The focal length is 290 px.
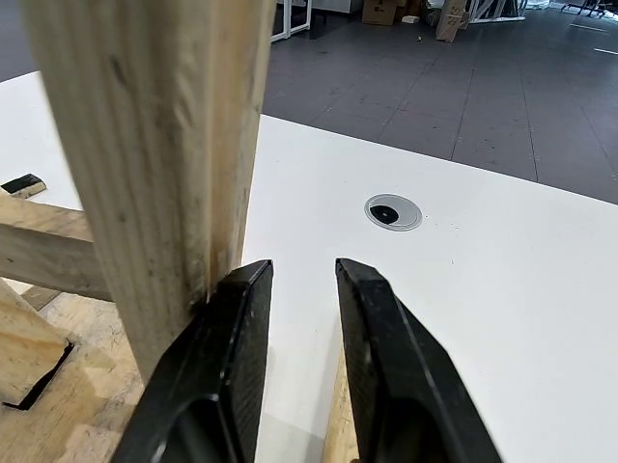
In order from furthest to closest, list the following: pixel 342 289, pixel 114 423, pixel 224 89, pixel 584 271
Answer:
pixel 584 271
pixel 114 423
pixel 342 289
pixel 224 89

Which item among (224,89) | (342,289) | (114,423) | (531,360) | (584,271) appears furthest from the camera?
(584,271)

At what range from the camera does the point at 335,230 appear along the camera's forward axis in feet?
0.943

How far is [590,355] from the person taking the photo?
0.209 metres

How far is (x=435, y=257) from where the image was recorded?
26.9 cm

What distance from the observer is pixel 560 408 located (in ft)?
0.602

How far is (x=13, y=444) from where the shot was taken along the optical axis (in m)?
0.142

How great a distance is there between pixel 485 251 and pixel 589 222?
0.141 m

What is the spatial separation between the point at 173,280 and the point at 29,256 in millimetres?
65

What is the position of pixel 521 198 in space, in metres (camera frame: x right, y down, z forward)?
(0.245, -0.058, 0.334)

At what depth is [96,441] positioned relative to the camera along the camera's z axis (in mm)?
146

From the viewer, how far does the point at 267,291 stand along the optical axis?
3.73 inches

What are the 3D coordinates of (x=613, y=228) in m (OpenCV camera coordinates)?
(0.324, -0.023, 0.305)

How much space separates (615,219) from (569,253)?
0.333ft

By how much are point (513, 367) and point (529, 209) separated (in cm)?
20.1

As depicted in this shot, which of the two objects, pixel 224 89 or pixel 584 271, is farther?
pixel 584 271

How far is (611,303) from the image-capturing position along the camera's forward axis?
0.241m

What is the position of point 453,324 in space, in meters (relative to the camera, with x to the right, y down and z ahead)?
(0.111, 0.057, 0.222)

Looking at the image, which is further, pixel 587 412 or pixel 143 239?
pixel 587 412

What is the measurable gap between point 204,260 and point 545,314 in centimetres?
27.1

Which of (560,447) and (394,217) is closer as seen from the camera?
(560,447)

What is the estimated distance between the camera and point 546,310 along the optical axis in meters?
0.234

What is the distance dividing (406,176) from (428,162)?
0.159ft
